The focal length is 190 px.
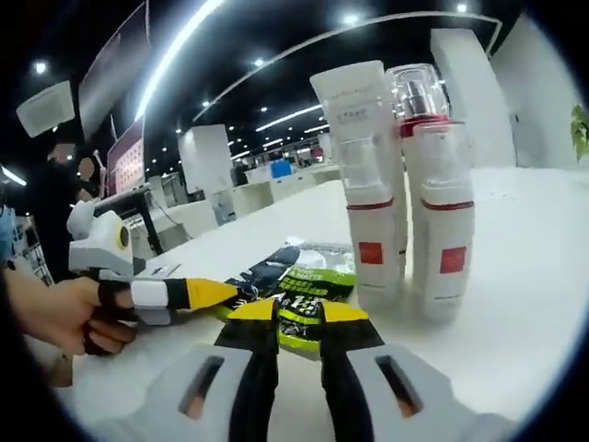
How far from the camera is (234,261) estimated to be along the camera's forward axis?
27.4 centimetres

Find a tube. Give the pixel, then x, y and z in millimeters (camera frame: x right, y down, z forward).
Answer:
(363,184), at (37, -18, 106)

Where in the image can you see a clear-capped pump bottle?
(419,101)

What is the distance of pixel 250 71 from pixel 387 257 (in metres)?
3.713

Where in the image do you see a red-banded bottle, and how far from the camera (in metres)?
(446,221), 0.075 metres

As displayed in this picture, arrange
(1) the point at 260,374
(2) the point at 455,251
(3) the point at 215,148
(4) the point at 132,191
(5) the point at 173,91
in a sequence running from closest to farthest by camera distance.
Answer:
(1) the point at 260,374 < (2) the point at 455,251 < (4) the point at 132,191 < (5) the point at 173,91 < (3) the point at 215,148

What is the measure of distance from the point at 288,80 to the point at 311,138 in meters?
1.918

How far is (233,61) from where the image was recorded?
224.2 cm

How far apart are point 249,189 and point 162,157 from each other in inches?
140.30

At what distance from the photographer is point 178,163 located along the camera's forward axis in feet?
15.051

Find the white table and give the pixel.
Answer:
(534,304)

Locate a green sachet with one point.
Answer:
(313,281)

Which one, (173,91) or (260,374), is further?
(173,91)

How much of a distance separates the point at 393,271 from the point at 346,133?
101mm

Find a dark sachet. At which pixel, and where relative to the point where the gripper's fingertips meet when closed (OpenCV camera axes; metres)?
(267, 267), offset (-0.046, 0.002, 0.087)

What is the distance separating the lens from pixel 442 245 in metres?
0.079

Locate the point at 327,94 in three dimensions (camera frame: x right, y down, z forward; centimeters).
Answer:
(2.2, -9.4, 12.8)

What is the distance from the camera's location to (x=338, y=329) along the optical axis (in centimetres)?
7.9

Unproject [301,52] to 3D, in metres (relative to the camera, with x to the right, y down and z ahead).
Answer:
(0.054, -2.695, 2.357)

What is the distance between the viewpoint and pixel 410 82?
0.296ft

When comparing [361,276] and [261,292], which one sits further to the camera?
[261,292]

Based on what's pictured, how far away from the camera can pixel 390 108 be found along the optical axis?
0.363 feet

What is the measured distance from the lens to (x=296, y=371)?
0.095 m
